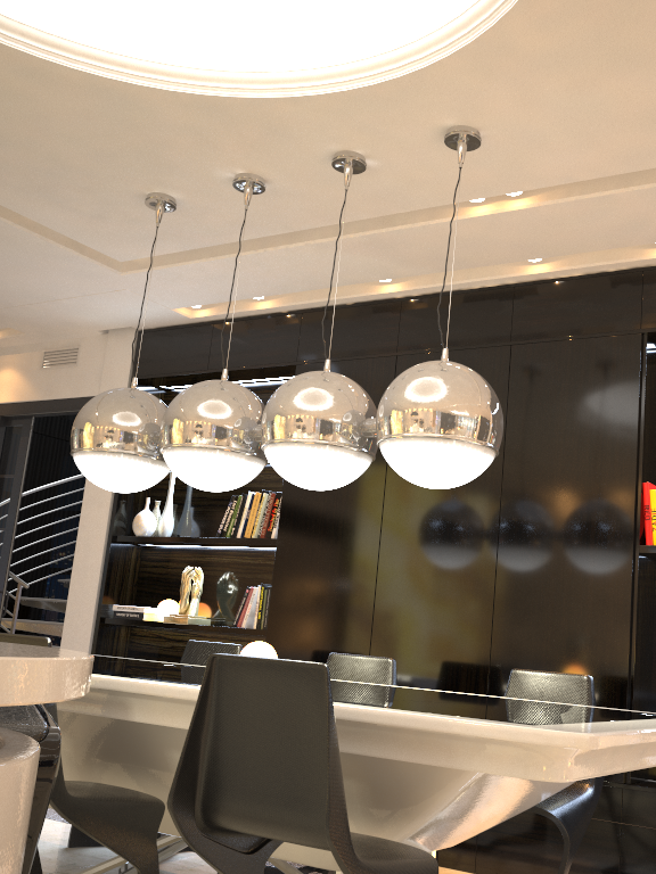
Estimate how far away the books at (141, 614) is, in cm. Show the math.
Edges: (111, 611), (165, 616)
Actual size: about 30.6 cm
Size in pixels = sqrt((165 - 111)^2 + (616 - 611)^2) = 54 px
Focal length: about 1010 px
Depth = focal length * actual size / size in pixels = 1010 * 30.6 / 54 = 572.3 cm
